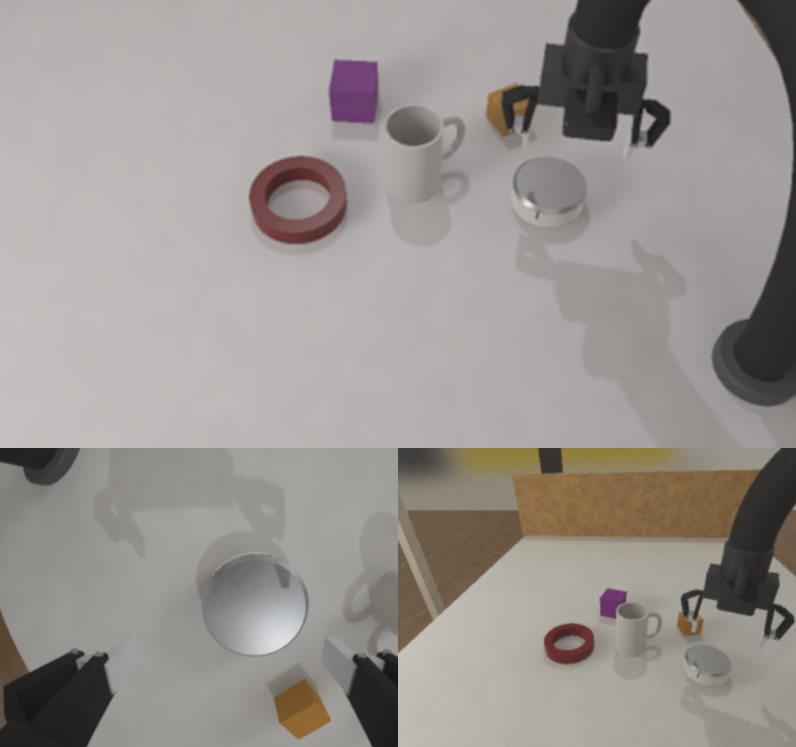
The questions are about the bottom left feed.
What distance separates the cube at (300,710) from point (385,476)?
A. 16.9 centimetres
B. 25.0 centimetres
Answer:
B
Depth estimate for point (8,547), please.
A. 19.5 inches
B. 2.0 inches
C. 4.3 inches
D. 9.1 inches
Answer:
D
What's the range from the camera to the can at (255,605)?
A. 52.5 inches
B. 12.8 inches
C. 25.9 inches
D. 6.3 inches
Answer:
D
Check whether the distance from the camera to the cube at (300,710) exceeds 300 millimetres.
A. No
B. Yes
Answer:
A
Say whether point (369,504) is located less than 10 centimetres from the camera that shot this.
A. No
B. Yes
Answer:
A
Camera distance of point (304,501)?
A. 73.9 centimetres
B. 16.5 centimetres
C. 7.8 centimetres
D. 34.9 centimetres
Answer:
B
